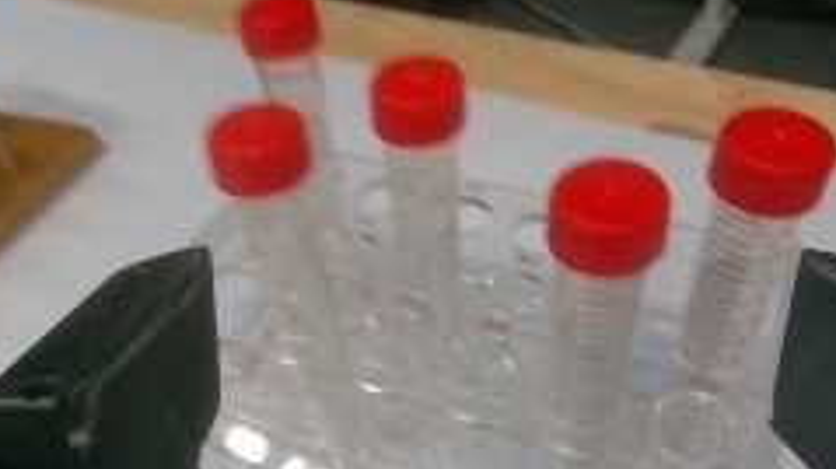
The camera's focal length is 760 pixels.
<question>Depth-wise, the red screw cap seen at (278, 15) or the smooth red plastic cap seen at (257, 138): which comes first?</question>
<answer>The smooth red plastic cap is closer.</answer>
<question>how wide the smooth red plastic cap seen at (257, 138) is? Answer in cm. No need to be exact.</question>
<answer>Around 2 cm across.</answer>
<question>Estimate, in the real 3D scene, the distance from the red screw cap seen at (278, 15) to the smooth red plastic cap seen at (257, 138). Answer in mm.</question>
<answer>Roughly 55 mm in a straight line.</answer>
